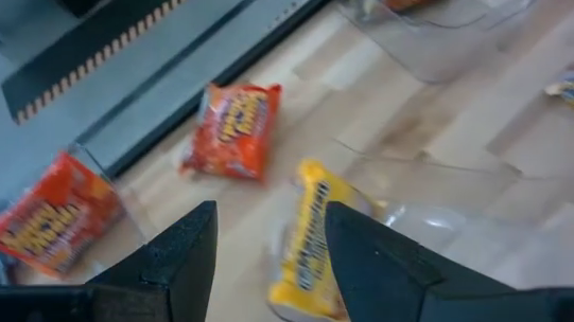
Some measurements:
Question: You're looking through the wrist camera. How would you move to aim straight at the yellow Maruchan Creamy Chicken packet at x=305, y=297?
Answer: Right 4 cm, down 16 cm.

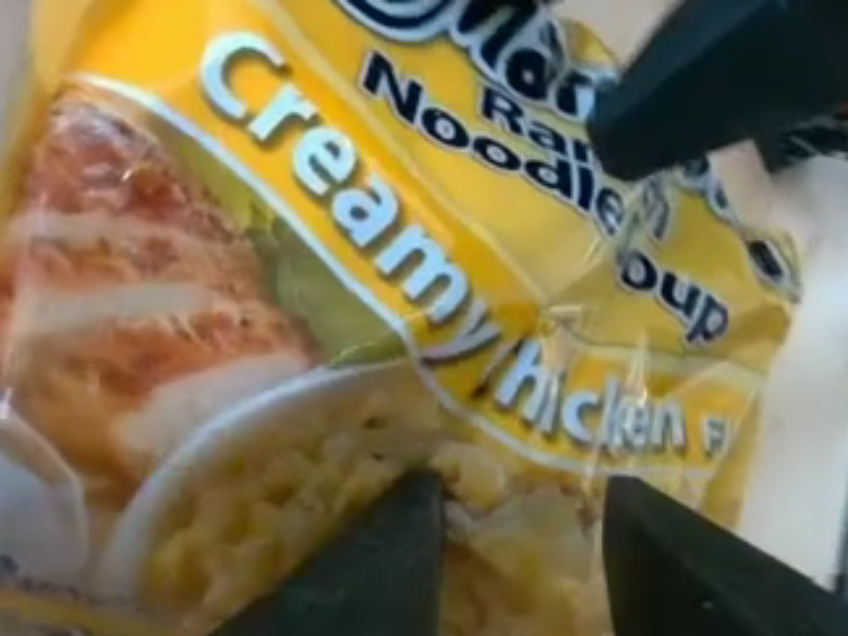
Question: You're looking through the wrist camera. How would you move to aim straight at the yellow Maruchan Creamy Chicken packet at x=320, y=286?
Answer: Left 2 cm, up 3 cm.

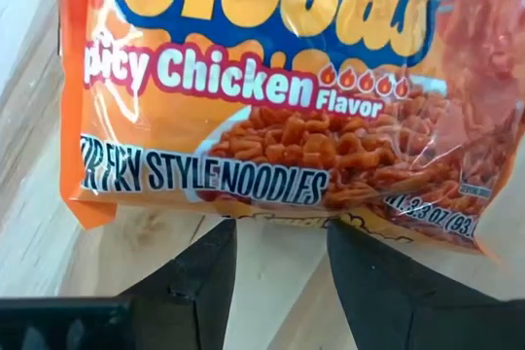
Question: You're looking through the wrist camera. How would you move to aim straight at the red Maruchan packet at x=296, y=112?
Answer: Right 0 cm, up 4 cm.

